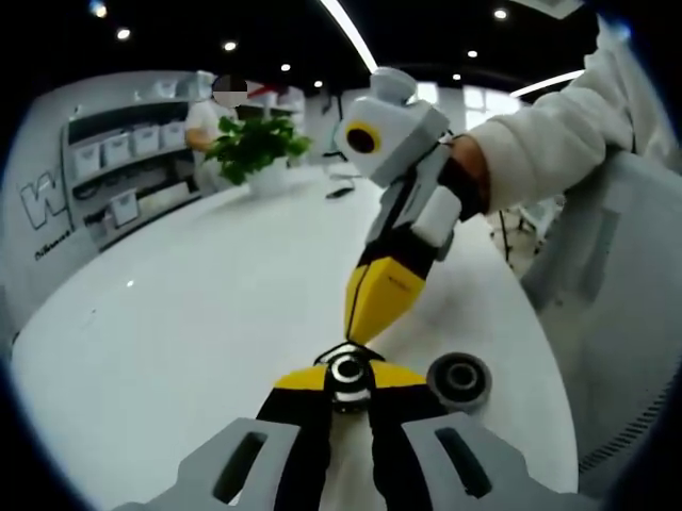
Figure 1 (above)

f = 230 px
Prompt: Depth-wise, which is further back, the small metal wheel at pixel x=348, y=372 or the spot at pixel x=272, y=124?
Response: The spot at pixel x=272, y=124.

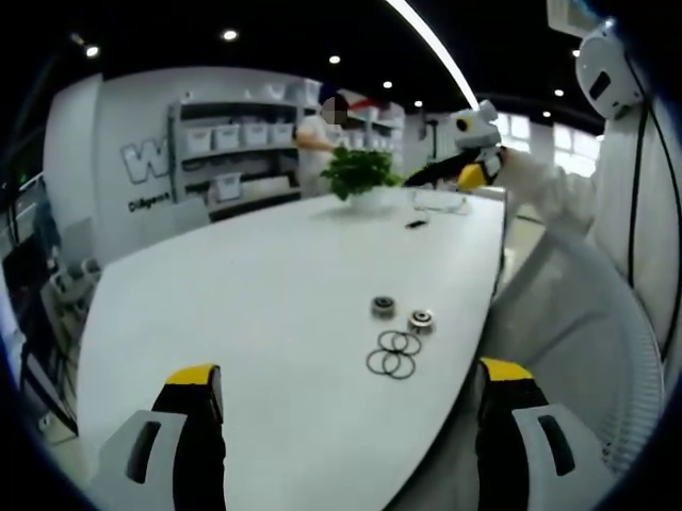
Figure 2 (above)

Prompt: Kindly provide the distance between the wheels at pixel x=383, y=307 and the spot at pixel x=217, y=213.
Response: 2.657 m.

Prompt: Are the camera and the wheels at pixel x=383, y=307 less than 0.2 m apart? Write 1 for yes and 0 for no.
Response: 0

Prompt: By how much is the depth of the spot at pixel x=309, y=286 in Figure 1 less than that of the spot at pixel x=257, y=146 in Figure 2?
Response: 1.767 m.

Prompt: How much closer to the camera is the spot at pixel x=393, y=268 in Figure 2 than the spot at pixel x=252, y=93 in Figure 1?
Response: 2.342 m.

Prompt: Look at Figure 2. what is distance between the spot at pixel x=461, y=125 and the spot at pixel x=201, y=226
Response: 1.282 m.

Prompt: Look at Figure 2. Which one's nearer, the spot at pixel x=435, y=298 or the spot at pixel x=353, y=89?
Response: The spot at pixel x=435, y=298.

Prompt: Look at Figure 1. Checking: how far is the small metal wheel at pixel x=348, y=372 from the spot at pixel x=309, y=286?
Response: 0.125 m.

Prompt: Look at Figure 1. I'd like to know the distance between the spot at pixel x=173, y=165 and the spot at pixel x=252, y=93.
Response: 2.003 m.

